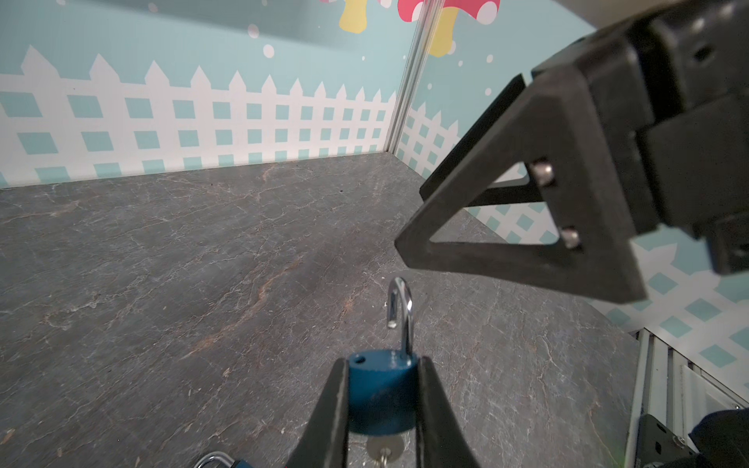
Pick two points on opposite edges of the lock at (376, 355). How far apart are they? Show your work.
Actual span: about 2.4 cm
Edges: (349, 356), (416, 355)
Span in the image = sqrt((416 - 349)^2 + (356 - 355)^2) = 67 px
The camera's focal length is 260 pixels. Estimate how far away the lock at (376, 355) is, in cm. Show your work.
Depth = focal length * actual span / span in the image = 260 * 2.4 / 67 = 9.3 cm
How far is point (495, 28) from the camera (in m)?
0.575
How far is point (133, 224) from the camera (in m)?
0.362
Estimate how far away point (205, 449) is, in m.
0.219
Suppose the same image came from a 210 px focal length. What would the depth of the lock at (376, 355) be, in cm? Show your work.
Depth = focal length * actual span / span in the image = 210 * 2.4 / 67 = 7.5 cm
